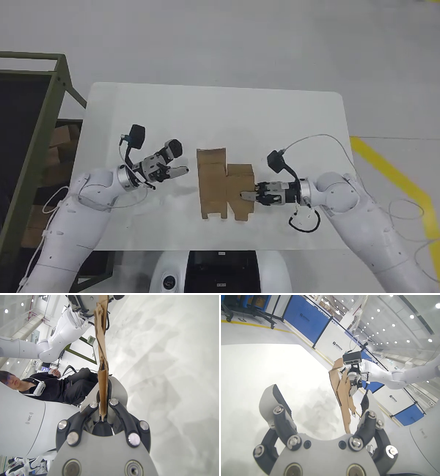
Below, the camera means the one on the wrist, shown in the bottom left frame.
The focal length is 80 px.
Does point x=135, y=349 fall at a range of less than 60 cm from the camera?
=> yes
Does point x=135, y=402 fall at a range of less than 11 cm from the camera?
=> no
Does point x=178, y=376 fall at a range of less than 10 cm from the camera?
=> no
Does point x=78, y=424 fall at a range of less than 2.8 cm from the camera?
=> no
